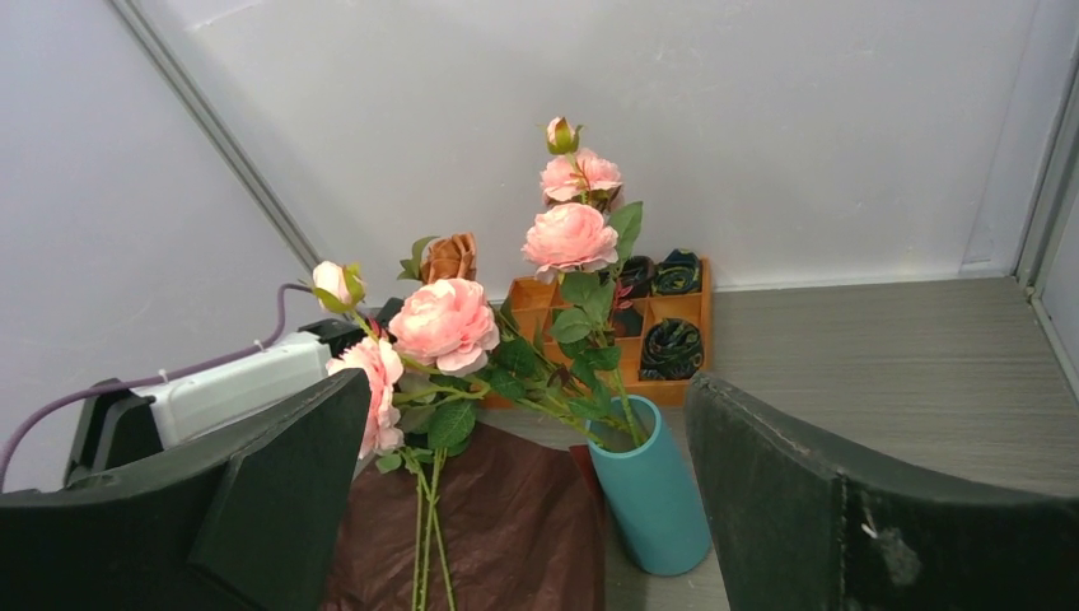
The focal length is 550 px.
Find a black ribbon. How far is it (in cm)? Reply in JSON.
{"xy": [672, 355], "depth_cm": 72.3}
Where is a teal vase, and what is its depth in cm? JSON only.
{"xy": [645, 476], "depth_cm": 48.7}
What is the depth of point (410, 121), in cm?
86.3
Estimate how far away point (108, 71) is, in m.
0.83
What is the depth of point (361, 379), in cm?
14.7
